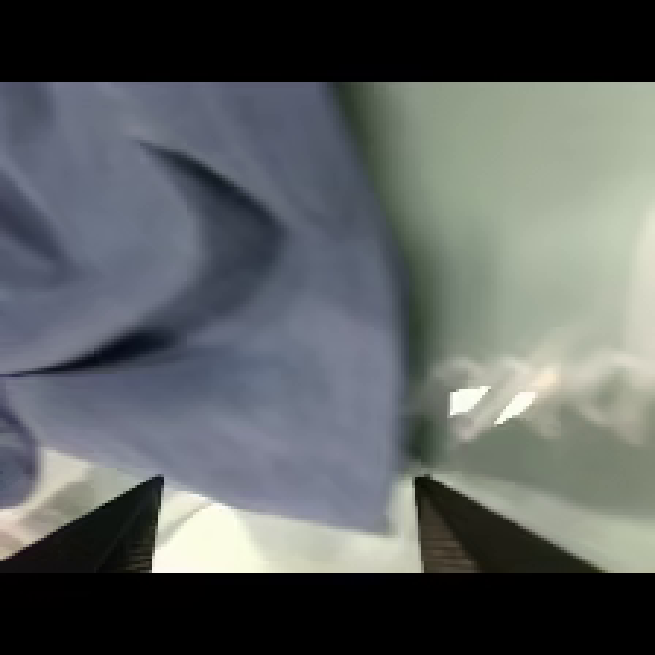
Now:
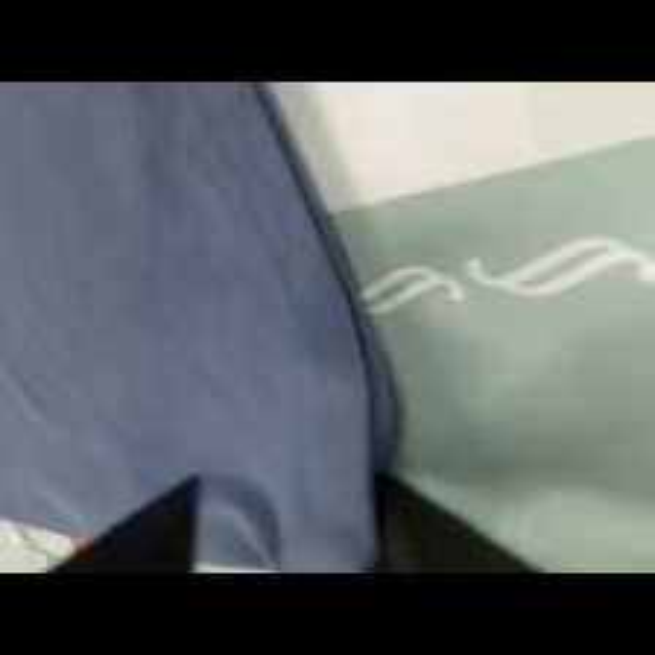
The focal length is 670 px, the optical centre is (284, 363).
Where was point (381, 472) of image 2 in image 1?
moved
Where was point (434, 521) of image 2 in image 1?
on the gripper
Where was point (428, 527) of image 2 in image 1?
on the gripper
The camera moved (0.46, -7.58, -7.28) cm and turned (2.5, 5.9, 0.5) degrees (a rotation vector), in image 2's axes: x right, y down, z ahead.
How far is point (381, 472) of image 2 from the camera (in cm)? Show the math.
Same point in image 1: it moved, so can't triangulate
Depth ≈ 17.5 cm
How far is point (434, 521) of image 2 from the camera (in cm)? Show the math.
Same point in image 1: it moves with the camera, so can't triangulate
Depth ≈ 15.8 cm
